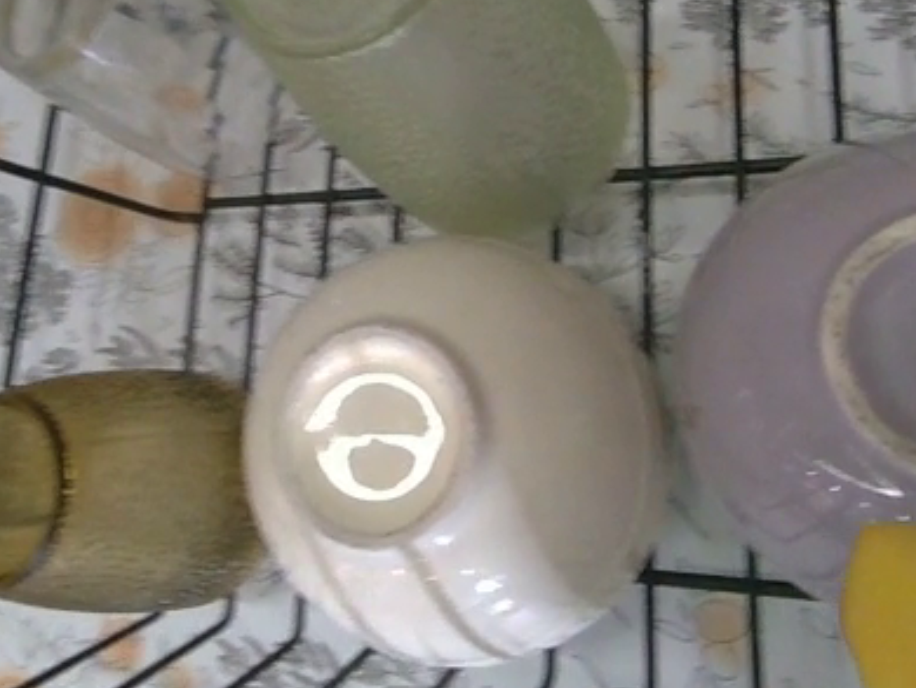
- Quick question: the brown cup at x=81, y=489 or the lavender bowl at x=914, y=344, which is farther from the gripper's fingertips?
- The brown cup
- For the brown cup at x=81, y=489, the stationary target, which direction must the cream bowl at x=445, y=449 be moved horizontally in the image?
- Left
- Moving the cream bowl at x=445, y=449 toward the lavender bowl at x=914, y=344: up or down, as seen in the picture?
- Up
